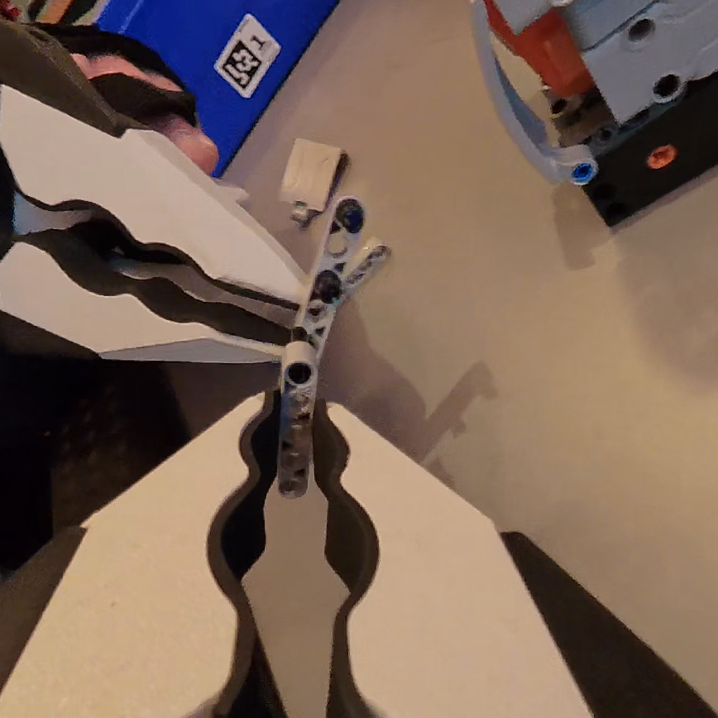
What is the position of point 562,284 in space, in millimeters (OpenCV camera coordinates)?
(61, -20, 218)

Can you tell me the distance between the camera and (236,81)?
1.581 ft

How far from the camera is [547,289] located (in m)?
0.221

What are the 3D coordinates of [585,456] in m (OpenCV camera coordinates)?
(0.058, 0.027, 0.179)

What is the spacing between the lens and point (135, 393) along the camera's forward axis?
14.20 inches

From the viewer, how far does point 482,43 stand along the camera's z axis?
0.529ft

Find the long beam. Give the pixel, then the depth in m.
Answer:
(332, 264), 0.139 m

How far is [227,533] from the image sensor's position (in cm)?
9.1

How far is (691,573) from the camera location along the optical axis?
145mm

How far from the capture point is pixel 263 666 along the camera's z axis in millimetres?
208

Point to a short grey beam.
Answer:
[295, 448]

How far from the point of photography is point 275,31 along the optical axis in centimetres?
48.6
